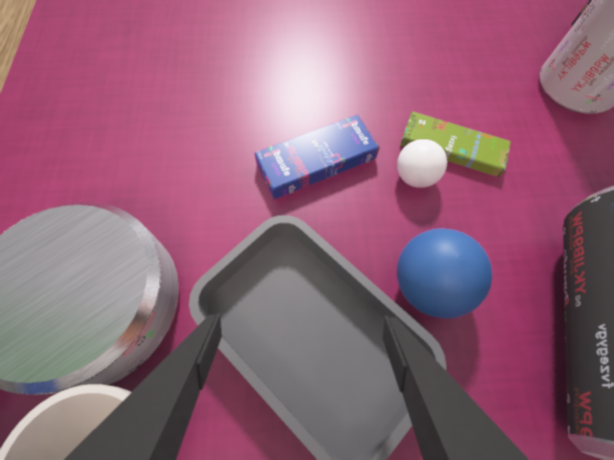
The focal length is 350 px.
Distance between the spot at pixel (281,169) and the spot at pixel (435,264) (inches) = 3.9
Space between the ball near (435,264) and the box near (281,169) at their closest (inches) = 2.4
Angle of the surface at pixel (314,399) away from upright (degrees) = 90
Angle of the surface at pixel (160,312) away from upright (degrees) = 0
